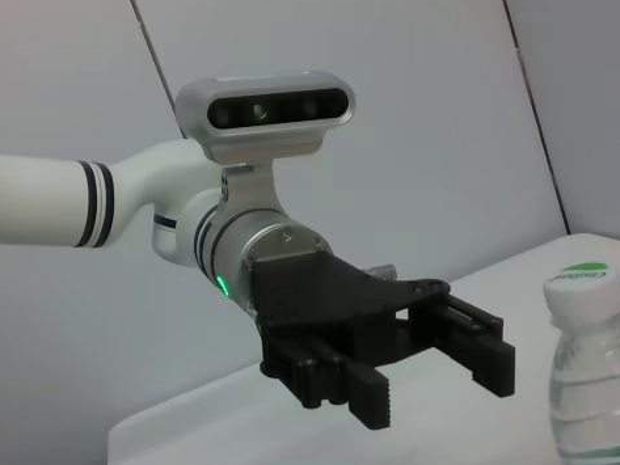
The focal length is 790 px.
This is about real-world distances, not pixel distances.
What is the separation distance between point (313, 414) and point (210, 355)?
20.7 centimetres

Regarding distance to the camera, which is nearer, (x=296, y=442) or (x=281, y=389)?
(x=296, y=442)

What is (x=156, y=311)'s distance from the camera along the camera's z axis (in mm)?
875

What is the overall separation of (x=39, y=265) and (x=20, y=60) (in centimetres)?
21.1

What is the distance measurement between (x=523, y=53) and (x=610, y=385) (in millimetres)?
675

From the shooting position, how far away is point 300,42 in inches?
34.80

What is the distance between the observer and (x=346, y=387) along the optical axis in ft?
1.196

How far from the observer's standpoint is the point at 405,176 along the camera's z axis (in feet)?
3.088

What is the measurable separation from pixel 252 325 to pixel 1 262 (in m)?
0.280

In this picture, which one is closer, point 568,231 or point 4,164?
point 4,164

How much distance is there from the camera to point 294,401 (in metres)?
0.771

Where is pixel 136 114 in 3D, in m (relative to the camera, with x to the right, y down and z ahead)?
(-0.184, -0.126, 0.843)

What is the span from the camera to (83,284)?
84.8cm

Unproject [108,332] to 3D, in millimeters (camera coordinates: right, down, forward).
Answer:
(-222, 110, 863)

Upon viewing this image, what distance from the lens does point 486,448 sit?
583 millimetres

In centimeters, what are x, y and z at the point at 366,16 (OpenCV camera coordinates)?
(6.3, -24.2, 90.1)

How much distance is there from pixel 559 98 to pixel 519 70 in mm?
70

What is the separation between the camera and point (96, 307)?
855mm

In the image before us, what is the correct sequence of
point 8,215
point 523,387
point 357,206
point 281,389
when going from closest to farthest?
point 8,215 → point 523,387 → point 281,389 → point 357,206

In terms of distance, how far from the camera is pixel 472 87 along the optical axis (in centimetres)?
95.0

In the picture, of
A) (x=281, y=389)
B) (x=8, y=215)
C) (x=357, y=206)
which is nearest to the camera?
(x=8, y=215)

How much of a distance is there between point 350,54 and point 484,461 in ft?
1.643

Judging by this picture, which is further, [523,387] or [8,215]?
[523,387]
